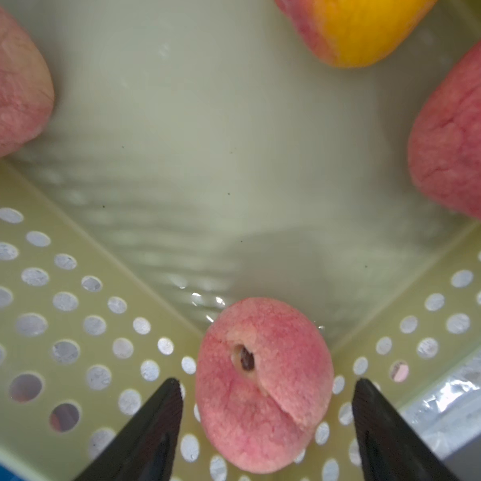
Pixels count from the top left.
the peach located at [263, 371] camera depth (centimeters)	10.7
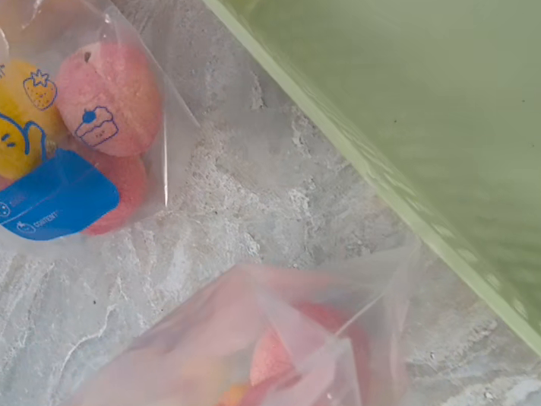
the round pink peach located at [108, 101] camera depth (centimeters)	28.7
